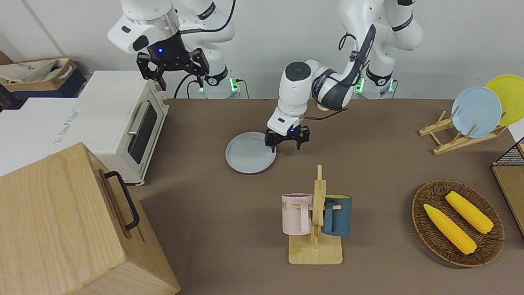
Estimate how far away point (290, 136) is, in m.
0.968
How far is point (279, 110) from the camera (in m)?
0.847
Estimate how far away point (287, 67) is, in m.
0.765
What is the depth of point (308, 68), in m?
0.766
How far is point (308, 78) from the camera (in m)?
0.761
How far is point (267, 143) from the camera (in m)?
0.964
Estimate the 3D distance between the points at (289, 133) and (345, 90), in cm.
22.4
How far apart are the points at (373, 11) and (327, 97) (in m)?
0.267
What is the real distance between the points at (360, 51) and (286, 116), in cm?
27.2
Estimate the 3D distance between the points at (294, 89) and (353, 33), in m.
0.233
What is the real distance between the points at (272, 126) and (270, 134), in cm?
9.7
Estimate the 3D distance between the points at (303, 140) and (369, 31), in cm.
40.6
